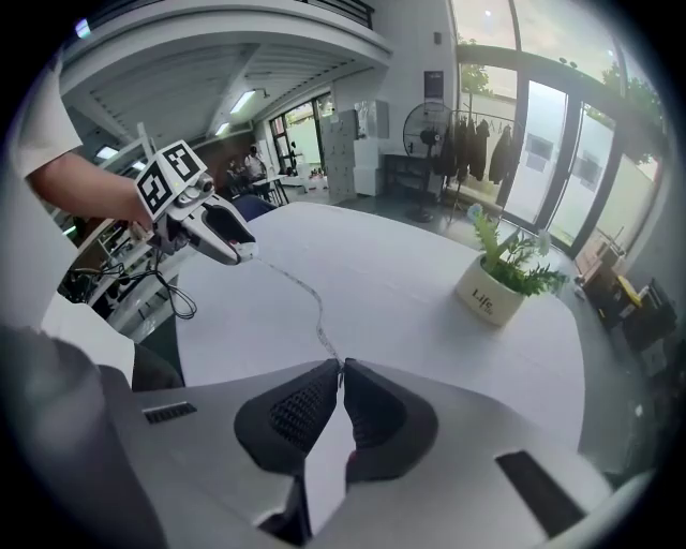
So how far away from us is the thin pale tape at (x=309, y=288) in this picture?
13.5 inches.
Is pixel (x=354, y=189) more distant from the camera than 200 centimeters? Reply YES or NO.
YES.
